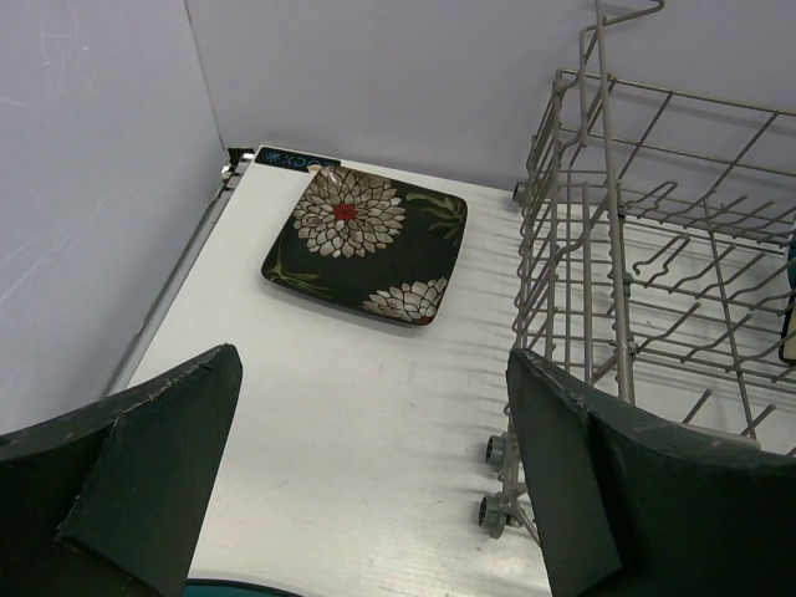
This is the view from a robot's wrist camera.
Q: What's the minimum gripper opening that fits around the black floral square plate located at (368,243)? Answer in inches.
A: I'd estimate 7.7 inches.
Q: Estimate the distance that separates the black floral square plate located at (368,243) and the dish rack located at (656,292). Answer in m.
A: Approximately 0.330 meters.
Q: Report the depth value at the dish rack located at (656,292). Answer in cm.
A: Roughly 54.8 centimeters.
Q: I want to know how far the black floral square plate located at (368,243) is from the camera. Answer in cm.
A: Close to 56.0 centimeters.
